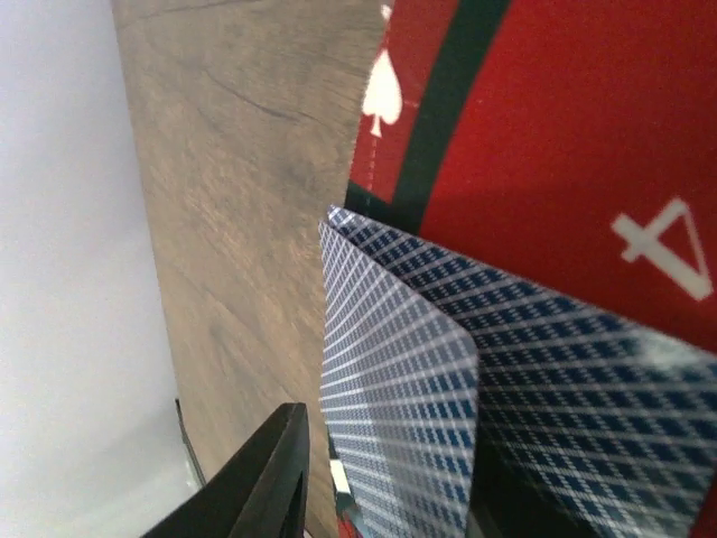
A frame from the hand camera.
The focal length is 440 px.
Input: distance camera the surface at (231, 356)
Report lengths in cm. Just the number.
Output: 26.4
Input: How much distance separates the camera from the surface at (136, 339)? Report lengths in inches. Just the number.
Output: 21.8
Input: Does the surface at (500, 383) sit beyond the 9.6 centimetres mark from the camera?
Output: no
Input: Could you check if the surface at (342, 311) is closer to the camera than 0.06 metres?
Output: no
